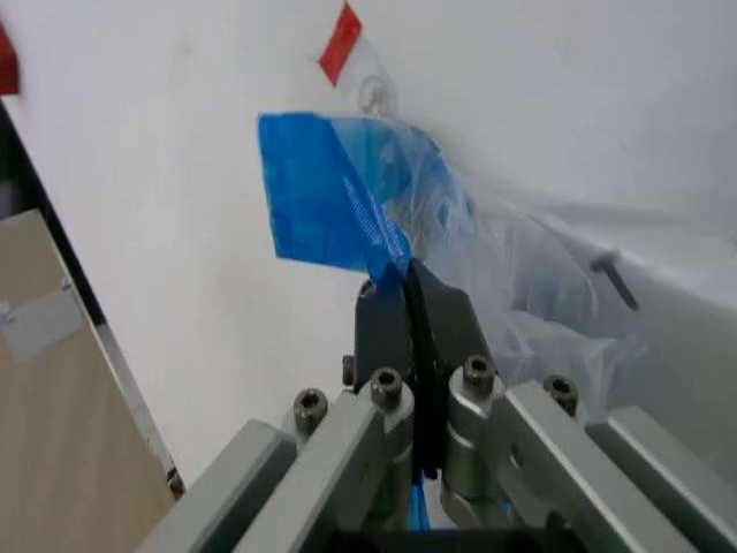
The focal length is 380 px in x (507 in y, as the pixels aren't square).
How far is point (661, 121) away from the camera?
0.732 feet

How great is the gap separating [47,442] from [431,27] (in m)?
2.19

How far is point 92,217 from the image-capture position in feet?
2.46

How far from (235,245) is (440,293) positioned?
16.61 inches

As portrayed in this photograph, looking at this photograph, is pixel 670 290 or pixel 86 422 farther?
pixel 86 422

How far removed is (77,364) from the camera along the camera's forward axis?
184.3 centimetres

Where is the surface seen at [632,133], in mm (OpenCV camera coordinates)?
(168, -68, 232)

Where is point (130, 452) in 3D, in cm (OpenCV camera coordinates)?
(-118.9, 66.1, 187.5)

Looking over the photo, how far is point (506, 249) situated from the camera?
0.889 feet

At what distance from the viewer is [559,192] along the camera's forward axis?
0.26m

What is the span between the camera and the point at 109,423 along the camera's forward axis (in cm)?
185.5

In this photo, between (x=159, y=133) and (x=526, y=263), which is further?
(x=159, y=133)

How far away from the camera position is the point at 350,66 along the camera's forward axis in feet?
1.10

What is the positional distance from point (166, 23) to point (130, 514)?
77.06 inches

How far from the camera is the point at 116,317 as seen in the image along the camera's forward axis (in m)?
0.80

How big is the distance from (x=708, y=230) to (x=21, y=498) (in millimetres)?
2302

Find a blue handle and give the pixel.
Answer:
(334, 213)

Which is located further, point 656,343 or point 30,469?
point 30,469
